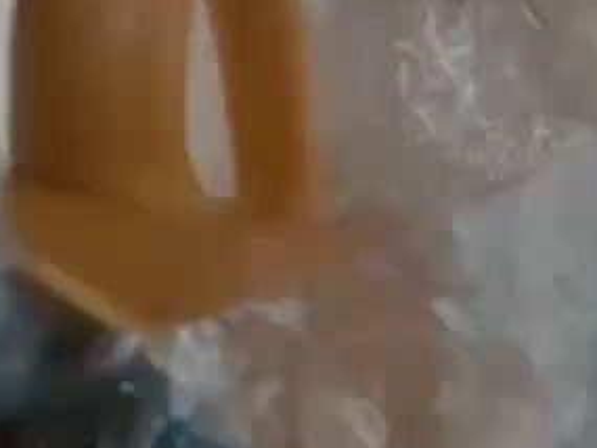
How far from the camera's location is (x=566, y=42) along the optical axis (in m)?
0.115

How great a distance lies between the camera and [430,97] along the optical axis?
123 millimetres

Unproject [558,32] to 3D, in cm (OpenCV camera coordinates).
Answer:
(4.6, -3.5, 11.5)

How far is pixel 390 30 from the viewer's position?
12.4cm

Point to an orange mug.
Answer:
(156,78)

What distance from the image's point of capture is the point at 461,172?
0.121m

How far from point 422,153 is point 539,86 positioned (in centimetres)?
2.5

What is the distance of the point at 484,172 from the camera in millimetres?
119

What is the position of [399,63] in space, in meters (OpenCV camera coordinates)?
(0.019, -0.030, 0.124)

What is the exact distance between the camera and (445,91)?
12.2 centimetres

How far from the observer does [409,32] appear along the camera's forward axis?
0.123m

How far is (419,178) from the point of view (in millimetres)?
124
